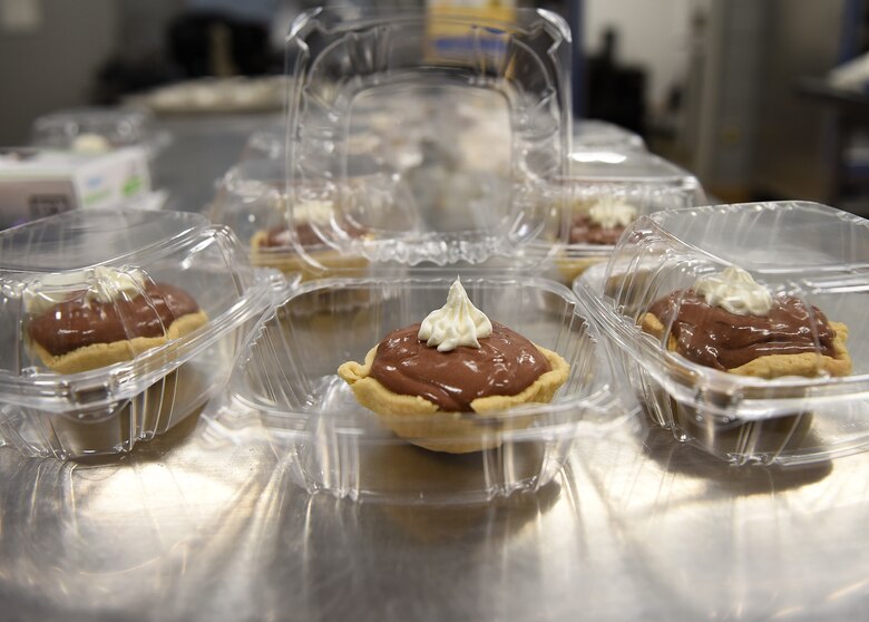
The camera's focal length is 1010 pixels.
Operator: What is the depth value of the chocolate filling at column 742, row 330? Tell me briefly.
Robot: I'd estimate 0.357 metres.
Operator: Checking: how far is the chocolate pudding pie at column 453, row 377 from my camera right now? Tell me briefly.
Robot: I'd say 0.348 metres.
Operator: How far does the clear plastic clamshell container at column 447, row 438 lie from the point of view of this shot? Tell me briefly.
Robot: I'd estimate 0.332 metres.
Operator: How far does the camera sit from the spot at column 233, row 478? Tell me briefly.
Robot: I'd say 0.353 metres.
Operator: Report the depth value at the spot at column 455, row 245. Tell me briefly.
Robot: 0.493 metres or so.
Operator: Check whether the distance from the camera to the spot at column 244, row 411 is below 0.82 metres.
Robot: yep
Operator: What's the camera depth reading for the spot at column 685, row 304? Tell me briefly.
Robot: Maybe 0.369 metres.
